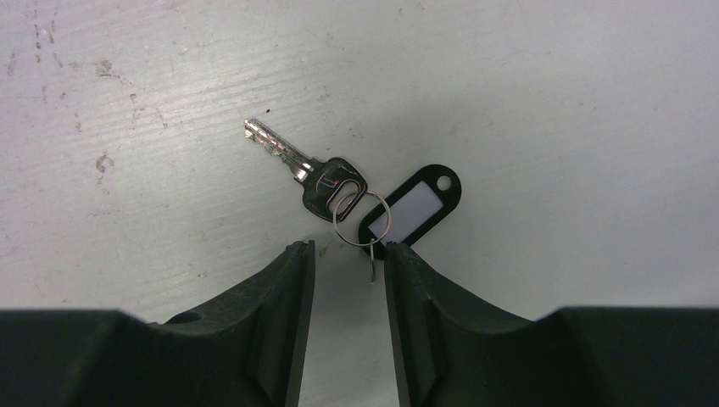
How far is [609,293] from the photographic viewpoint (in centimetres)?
17.6

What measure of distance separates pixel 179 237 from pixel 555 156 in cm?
16.1

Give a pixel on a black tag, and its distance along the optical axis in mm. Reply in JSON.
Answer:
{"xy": [415, 206], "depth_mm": 153}

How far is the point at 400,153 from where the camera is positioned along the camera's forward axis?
0.151 metres

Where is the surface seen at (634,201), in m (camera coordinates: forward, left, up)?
(0.168, -0.128, 0.001)

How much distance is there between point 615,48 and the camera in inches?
6.04

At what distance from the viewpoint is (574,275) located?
0.171 metres

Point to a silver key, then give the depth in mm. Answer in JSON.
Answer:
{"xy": [326, 185], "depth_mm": 147}

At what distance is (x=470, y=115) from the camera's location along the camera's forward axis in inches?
5.96

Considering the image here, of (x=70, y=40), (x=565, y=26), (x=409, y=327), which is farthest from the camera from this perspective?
(x=565, y=26)

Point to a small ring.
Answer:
(362,219)

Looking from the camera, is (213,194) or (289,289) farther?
(213,194)

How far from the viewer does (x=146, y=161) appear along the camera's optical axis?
139mm

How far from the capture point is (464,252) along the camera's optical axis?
6.38 inches

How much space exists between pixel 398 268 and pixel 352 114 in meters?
0.063

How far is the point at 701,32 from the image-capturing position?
157mm

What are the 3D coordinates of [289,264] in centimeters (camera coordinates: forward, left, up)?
(11.2, 2.0, -1.9)

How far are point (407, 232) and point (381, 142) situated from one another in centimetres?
3.9

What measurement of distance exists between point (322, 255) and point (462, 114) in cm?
8.2

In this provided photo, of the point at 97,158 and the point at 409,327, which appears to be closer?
the point at 409,327
